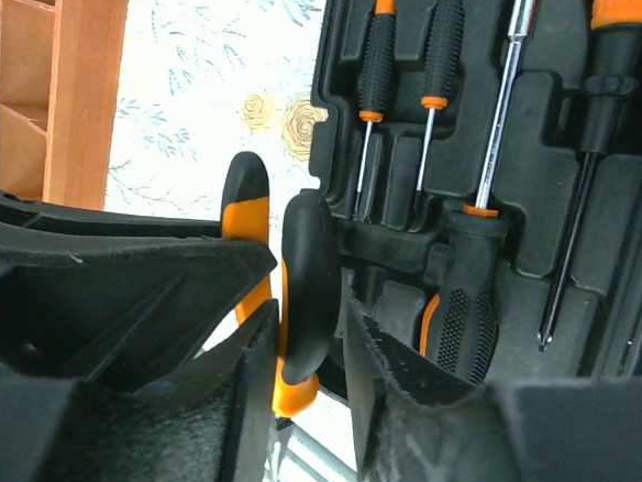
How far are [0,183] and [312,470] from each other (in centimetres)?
35.3

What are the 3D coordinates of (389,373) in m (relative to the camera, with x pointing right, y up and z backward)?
(0.013, -0.025, -0.082)

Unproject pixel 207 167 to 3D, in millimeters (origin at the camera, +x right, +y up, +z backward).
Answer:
(-79, 51, -300)

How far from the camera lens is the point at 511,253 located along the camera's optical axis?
0.587 ft

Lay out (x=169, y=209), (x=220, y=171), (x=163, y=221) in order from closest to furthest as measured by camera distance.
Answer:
(x=163, y=221)
(x=220, y=171)
(x=169, y=209)

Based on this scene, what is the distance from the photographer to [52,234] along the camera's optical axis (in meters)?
0.12

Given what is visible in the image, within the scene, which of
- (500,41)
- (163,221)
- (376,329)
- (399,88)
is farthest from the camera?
(399,88)

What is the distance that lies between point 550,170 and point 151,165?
0.904 ft

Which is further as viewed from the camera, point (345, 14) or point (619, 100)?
point (345, 14)

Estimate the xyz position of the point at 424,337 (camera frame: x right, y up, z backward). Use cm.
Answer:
(4.7, -4.4, -19.4)

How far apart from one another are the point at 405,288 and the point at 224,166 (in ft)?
0.51

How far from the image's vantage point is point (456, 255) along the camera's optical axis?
186mm

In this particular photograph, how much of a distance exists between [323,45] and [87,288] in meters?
0.15

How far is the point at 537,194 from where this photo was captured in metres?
0.17

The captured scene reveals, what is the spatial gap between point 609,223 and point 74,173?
0.35 m

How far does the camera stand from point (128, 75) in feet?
1.09

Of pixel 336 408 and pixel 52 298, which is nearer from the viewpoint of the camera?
pixel 52 298

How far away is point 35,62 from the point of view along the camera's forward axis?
352 millimetres

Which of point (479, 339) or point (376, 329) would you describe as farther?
point (479, 339)

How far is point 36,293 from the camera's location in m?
0.11

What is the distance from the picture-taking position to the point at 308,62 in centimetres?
24.7

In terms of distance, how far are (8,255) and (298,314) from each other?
0.241 ft

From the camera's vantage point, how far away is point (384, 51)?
19.7 centimetres
